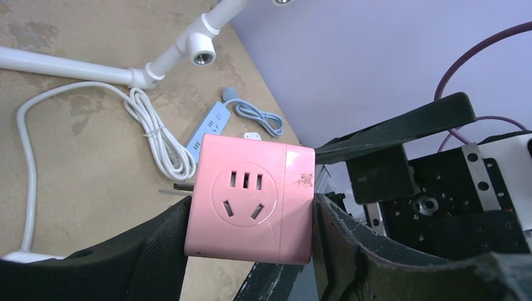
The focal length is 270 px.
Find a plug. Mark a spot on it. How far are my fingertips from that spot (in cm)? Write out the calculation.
Where the fingertips would meet: at (255, 197), depth ~ 14.8 cm
Plug: at (250, 217), depth ~ 12.2 cm
Ahead = object depth - fingertip depth = 12.2 - 14.8 = -2.6 cm
Right of the fingertips ~ -0.1 cm
Down from the fingertips ~ 0.5 cm
Total distance = sqrt(ahead**2 + right**2 + down**2) = sqrt((-2.6)**2 + (-0.1)**2 + 0.5**2) = 2.6 cm
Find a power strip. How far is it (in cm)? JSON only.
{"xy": [216, 118], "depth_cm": 57.0}
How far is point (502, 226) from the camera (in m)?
0.17
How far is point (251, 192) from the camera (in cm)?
12.6
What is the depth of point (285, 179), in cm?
13.1
